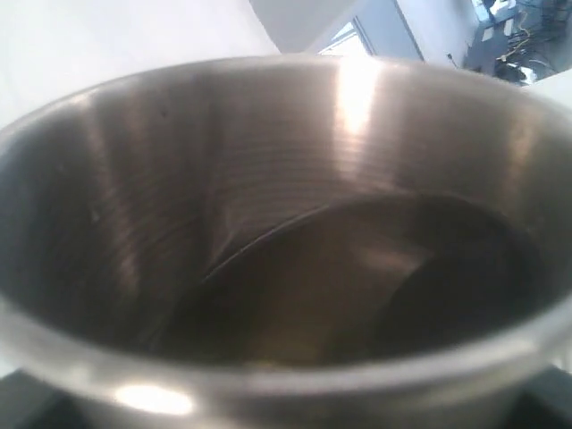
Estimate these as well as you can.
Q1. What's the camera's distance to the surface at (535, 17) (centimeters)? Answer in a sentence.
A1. The surface at (535, 17) lies at roughly 265.6 centimeters from the camera.

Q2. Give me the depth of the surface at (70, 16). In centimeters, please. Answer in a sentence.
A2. The range from the camera to the surface at (70, 16) is 39.0 centimeters.

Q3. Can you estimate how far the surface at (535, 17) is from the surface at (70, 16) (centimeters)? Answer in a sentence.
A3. The actual distance between the surface at (70, 16) and the surface at (535, 17) is close to 296.7 centimeters.

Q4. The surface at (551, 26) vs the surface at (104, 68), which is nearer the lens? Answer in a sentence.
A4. Depth-wise, of the surface at (551, 26) and the surface at (104, 68), the nearer is the surface at (104, 68).

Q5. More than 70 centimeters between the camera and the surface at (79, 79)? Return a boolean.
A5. false

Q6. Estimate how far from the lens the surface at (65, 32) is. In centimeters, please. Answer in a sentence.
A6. The surface at (65, 32) lies at roughly 38.3 centimeters from the camera.

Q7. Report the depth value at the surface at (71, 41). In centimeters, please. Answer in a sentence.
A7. The surface at (71, 41) lies at roughly 38.4 centimeters from the camera.

